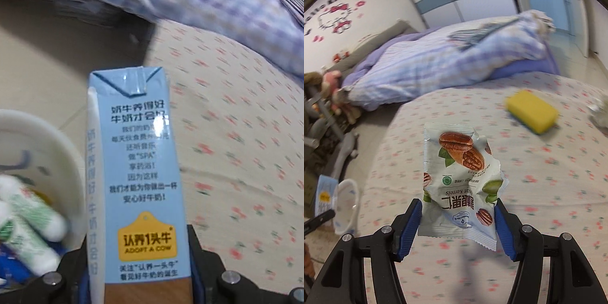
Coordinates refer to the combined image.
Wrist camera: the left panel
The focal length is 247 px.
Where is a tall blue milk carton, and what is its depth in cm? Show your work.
Location: (138, 207)
Opposite edges: (87, 214), (184, 208)
Apparent size = sqrt((184 - 87)^2 + (214 - 208)^2) = 97 px
Physical size: about 3.5 cm
Depth = focal length * physical size / apparent size = 247 * 3.5 / 97 = 8.9 cm
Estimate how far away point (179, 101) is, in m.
0.279
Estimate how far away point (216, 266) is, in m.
0.085
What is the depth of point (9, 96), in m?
0.579
